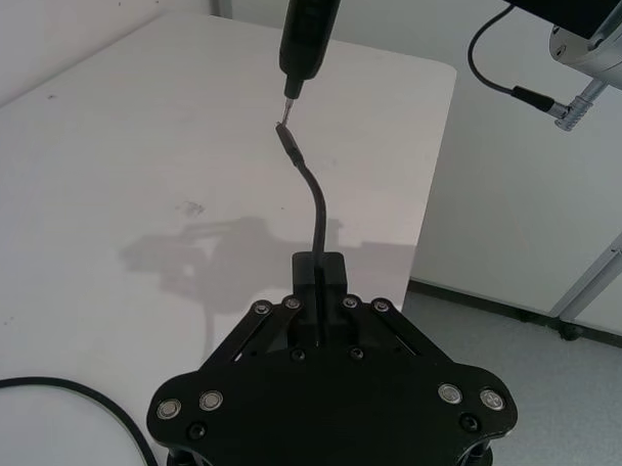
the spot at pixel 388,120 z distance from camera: 19.5 inches
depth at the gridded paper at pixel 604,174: No gridded paper in view
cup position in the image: Not found
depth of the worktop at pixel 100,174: 15.4 inches
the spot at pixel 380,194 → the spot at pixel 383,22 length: 18.5 inches
